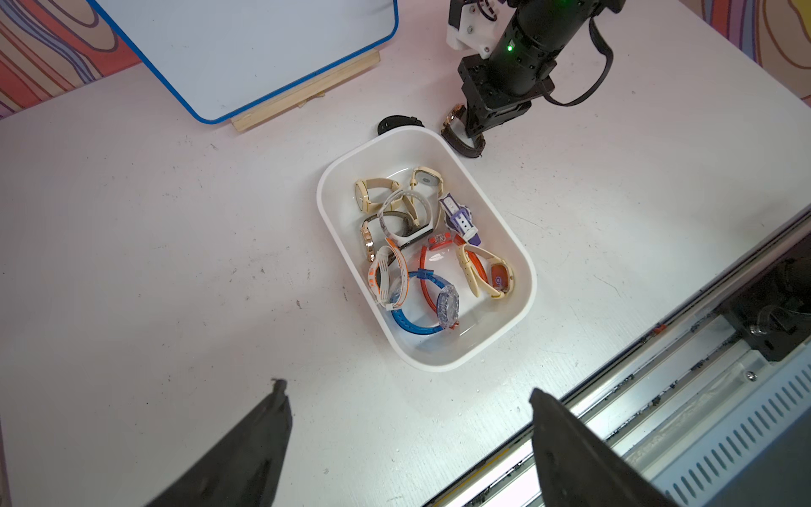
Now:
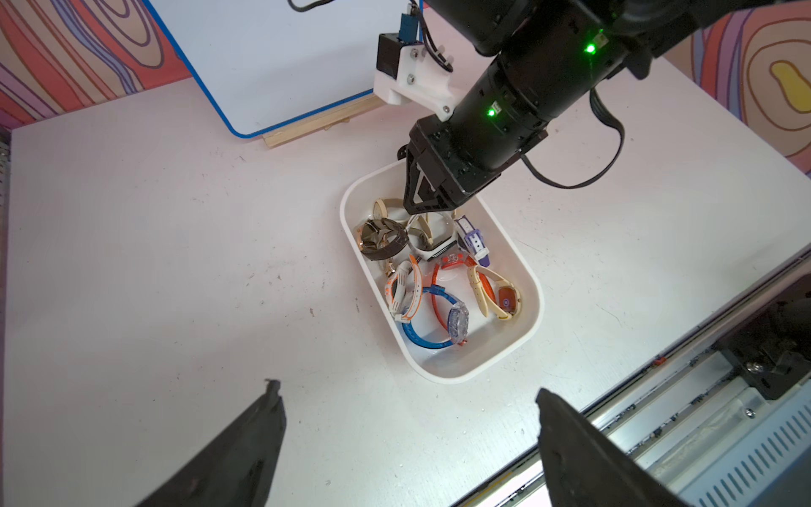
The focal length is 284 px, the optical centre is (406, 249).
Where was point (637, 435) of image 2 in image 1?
[635, 405]
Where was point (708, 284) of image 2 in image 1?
[712, 245]
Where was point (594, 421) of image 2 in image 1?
[592, 395]
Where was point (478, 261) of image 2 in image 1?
[467, 240]
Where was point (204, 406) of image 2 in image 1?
[197, 406]
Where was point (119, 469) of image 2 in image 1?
[121, 472]
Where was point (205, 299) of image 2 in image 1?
[188, 299]
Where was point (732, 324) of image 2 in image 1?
[736, 286]
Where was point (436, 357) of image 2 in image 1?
[427, 342]
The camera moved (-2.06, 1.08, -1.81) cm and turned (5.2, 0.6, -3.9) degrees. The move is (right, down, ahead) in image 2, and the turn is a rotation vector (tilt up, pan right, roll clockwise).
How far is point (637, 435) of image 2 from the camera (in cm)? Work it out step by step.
Match in image 1: (635, 405)
Lens distortion: small, but non-square pixels can throw off triangulation
Depth by eye ≈ 31.1 cm
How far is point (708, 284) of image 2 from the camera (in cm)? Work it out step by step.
Match in image 1: (712, 245)
Lens distortion: small
With the camera's turn undone = (712, 245) rotated by (-5.2, -0.6, 3.9) degrees = (706, 291)
Disparity in y = 291 - 284 = 7 px, too small to triangulate
Depth by eye ≈ 38.0 cm
